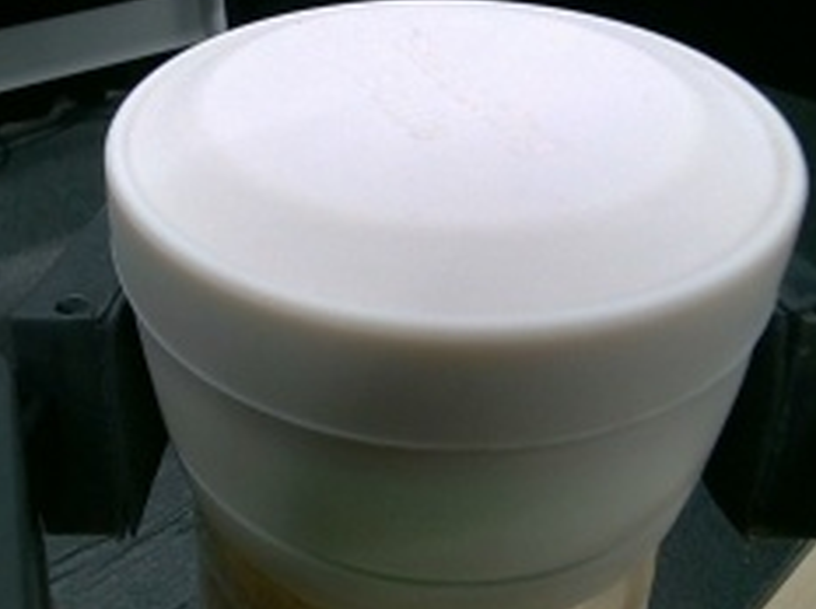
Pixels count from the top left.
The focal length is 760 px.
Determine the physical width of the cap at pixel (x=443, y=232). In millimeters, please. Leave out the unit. 56
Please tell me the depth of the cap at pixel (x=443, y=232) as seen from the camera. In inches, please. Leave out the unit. 2.3
